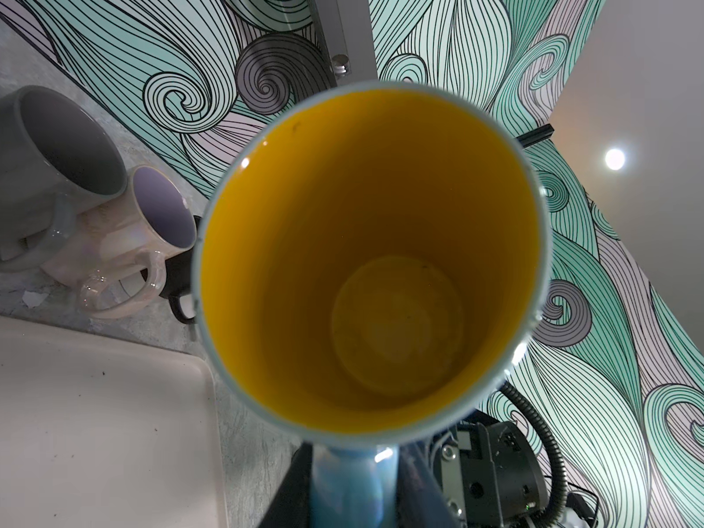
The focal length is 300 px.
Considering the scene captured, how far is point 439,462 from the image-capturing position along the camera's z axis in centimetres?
15.1

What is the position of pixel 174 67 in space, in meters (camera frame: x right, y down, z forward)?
(-0.280, -0.290, 0.477)

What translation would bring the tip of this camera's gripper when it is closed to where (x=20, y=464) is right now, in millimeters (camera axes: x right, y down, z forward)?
(-245, 86, 124)

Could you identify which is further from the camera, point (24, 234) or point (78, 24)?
point (78, 24)

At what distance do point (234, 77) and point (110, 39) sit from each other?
0.541 feet

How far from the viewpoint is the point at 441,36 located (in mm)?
562

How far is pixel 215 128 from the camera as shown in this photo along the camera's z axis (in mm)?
584

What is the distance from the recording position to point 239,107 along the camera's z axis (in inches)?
22.32

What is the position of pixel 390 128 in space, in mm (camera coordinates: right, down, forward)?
(10, -31, 73)

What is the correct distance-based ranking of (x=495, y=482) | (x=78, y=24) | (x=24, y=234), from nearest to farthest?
(x=495, y=482)
(x=24, y=234)
(x=78, y=24)

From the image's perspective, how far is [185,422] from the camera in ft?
1.237

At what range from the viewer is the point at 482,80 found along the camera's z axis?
2.211ft

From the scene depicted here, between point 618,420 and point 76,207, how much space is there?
1.028 m

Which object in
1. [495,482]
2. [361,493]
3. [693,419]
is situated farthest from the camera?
[693,419]

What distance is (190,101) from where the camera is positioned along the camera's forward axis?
1.729 ft

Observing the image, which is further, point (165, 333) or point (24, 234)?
point (165, 333)

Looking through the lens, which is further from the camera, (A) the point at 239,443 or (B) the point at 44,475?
(A) the point at 239,443

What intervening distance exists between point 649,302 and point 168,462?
1.047 m

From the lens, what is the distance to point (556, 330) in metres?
0.750

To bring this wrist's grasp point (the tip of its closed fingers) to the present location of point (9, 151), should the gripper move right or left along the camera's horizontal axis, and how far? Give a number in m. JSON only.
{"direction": "left", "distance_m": 0.224}

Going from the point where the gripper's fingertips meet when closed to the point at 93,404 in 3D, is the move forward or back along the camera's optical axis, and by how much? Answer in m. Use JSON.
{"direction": "forward", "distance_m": 0.187}

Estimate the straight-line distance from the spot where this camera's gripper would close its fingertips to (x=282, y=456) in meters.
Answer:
0.576

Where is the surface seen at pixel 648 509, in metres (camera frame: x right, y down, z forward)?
(0.659, 0.509, 0.632)

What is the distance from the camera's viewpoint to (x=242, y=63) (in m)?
0.507

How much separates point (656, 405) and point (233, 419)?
933 mm

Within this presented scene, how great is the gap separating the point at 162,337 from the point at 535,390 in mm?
806

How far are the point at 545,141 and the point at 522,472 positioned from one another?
0.945 meters
